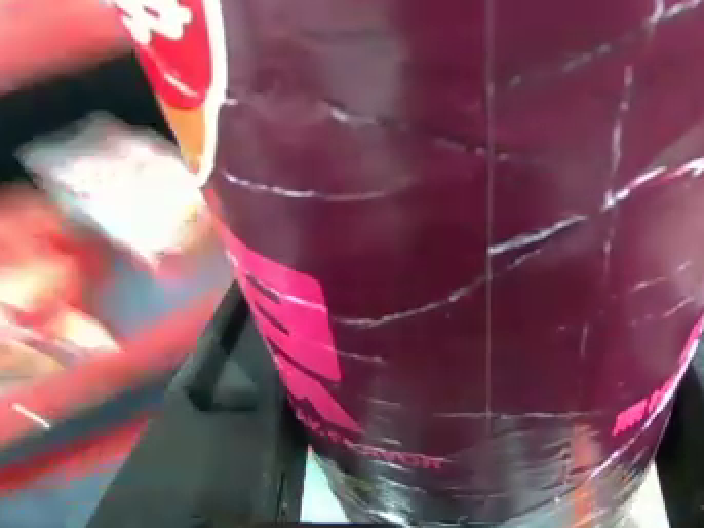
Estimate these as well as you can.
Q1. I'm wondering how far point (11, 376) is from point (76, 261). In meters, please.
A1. 0.147 m.

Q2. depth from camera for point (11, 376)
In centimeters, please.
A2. 73.9 cm.

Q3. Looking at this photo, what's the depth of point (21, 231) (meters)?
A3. 0.699 m.

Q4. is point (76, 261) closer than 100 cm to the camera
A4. Yep.

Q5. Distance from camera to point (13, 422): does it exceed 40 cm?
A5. Yep.

